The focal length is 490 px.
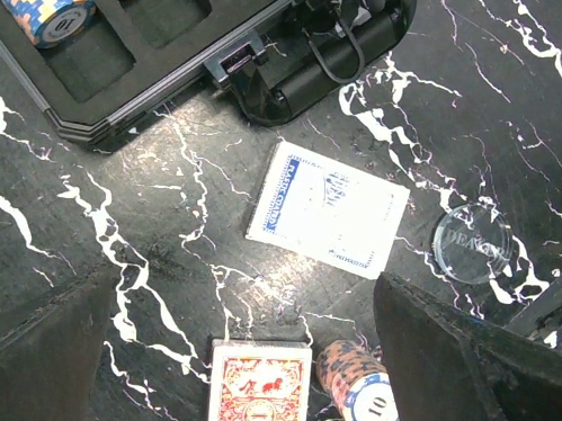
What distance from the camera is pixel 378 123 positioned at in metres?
0.348

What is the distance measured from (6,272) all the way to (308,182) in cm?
20.3

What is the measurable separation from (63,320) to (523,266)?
1.161 ft

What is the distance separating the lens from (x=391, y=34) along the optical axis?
12.72 inches

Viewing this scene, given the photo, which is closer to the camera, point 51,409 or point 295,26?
point 51,409

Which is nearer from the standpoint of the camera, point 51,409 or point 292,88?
point 51,409

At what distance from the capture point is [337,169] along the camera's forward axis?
12.73 inches

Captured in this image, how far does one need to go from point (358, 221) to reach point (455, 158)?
0.093 metres

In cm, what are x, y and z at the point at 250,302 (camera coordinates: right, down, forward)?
(-2.1, 6.3, 33.2)

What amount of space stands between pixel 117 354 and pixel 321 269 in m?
0.149

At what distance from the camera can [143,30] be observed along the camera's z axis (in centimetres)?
28.3

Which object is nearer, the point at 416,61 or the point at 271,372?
the point at 271,372

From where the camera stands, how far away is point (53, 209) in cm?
30.4

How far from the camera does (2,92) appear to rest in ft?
0.969

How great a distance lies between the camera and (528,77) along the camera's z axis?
37.1 centimetres

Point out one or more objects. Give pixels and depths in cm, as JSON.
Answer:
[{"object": "blue-backed deck", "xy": [328, 208], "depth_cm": 32.2}, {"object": "case handle", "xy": [330, 54], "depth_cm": 31.5}, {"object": "red-backed deck", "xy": [257, 409], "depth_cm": 31.6}]

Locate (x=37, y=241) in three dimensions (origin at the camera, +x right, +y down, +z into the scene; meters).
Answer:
(-0.157, 0.020, 0.302)

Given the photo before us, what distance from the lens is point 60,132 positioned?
0.256 metres
